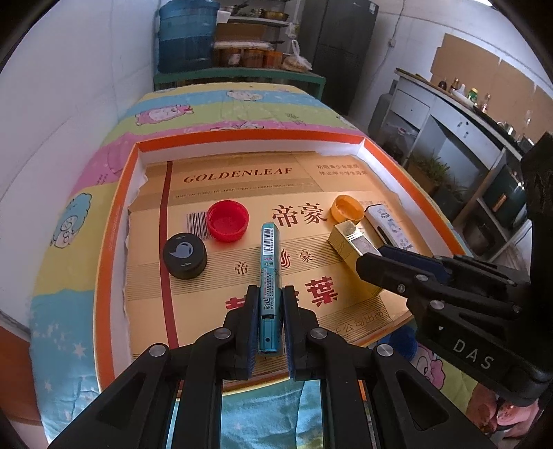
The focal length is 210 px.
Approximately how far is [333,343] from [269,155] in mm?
219

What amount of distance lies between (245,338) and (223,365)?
0.57 inches

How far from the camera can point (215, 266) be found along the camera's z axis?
0.140 meters

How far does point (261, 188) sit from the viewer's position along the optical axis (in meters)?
0.196

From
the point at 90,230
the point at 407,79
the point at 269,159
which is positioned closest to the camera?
the point at 90,230

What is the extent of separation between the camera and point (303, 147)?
254 millimetres

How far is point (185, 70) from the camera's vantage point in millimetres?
653

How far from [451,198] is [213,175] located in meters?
1.264

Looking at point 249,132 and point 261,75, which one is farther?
point 261,75

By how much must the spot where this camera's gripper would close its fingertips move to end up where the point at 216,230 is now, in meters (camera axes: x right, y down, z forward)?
(-0.038, -0.039, 0.010)

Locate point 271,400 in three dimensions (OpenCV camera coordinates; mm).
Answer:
(-1, 93, 95)

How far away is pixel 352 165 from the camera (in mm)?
259

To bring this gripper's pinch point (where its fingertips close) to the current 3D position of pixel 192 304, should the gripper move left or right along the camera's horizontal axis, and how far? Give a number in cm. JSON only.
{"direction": "left", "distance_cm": 5.0}

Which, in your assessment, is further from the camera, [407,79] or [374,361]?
[407,79]

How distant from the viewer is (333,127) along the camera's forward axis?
1.174 ft

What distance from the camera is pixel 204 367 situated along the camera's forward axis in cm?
5.8

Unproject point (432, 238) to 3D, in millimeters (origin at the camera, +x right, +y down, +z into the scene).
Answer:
(178, 3, 189)

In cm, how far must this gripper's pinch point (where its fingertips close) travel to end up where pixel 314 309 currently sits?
3.1

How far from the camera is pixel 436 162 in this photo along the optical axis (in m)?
1.061

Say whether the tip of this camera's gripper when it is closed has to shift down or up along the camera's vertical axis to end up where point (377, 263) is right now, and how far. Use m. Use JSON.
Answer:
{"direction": "up", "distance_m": 0.018}

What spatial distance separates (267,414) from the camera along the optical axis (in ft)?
0.293

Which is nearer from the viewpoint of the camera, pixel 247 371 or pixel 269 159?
pixel 247 371

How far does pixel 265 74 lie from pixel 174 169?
2.841ft

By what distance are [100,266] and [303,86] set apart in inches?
78.33

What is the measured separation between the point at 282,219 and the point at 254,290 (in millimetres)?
77

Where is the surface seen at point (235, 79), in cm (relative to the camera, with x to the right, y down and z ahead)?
(-18.1, -75.7, 81.8)

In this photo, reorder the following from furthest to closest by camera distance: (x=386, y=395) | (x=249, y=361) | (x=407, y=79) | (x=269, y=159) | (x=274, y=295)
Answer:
(x=407, y=79) > (x=269, y=159) > (x=274, y=295) > (x=249, y=361) > (x=386, y=395)
